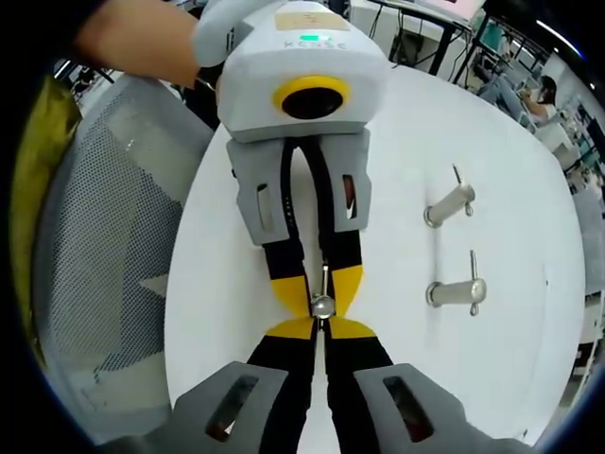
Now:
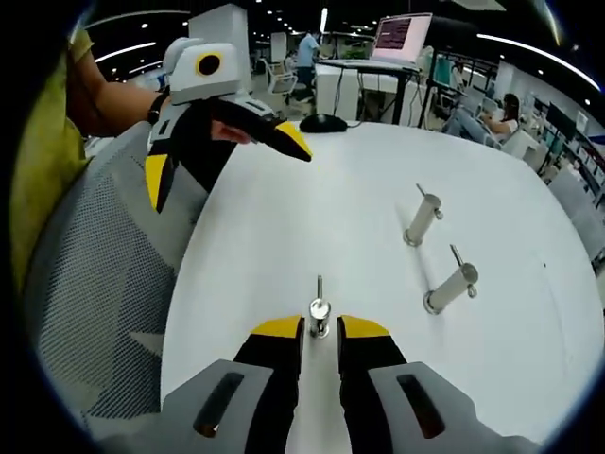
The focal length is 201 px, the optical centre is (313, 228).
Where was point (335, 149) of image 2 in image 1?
hidden
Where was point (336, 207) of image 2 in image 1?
hidden
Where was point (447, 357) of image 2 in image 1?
[431, 353]
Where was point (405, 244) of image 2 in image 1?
[424, 223]
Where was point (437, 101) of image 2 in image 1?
[478, 61]
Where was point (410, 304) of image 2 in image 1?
[414, 292]
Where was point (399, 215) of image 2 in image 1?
[425, 187]
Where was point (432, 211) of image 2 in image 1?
[463, 203]
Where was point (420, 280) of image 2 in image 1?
[429, 267]
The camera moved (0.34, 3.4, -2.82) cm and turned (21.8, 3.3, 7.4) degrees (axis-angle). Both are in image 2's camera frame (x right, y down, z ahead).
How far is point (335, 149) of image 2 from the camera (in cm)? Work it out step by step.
In image 1: hidden, so can't triangulate
Depth by eye ~ 36.1 cm
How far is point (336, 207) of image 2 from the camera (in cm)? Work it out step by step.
In image 1: hidden, so can't triangulate
Depth by eye ~ 25.6 cm
